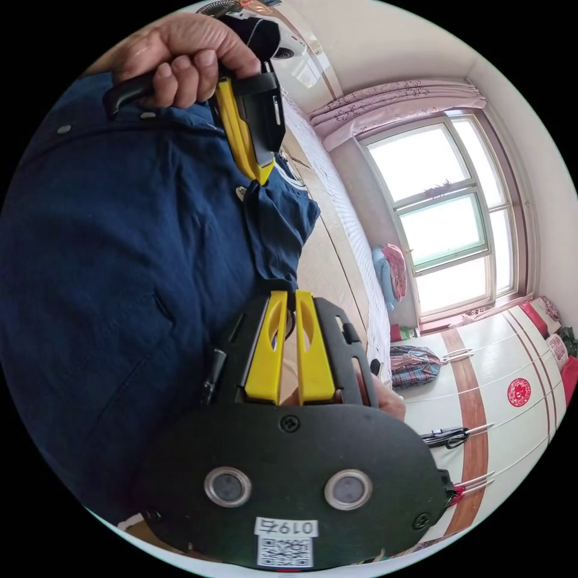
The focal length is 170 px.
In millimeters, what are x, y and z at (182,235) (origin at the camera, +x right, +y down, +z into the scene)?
(-141, -74, 188)

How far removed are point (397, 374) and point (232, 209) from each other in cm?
306.8

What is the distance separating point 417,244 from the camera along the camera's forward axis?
9.766ft

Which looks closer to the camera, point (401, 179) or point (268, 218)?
point (268, 218)

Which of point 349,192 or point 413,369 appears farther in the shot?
point 349,192

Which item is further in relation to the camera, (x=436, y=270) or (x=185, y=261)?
(x=436, y=270)

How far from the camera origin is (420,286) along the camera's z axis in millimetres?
3230

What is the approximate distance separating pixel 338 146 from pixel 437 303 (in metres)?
4.150

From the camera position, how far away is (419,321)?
3281mm

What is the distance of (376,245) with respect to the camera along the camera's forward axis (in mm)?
3045

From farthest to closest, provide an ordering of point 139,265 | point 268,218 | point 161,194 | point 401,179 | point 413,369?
point 401,179 → point 413,369 → point 268,218 → point 161,194 → point 139,265

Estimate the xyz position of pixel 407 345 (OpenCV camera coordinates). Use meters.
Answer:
(2.326, 1.065, 2.781)

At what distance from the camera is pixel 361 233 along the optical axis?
91.94 inches

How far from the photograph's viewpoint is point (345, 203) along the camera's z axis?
2041mm

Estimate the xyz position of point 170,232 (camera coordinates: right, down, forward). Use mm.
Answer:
(-149, -74, 172)

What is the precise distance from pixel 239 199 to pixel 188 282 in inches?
8.20

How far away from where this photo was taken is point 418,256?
3070 millimetres

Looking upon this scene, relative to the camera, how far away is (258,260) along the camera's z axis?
30.3 centimetres

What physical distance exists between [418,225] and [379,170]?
4.608ft

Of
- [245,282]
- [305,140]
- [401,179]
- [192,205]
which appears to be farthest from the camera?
[401,179]

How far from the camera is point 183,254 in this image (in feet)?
0.605

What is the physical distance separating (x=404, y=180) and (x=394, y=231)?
117.1 cm

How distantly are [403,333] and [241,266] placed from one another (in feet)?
13.490
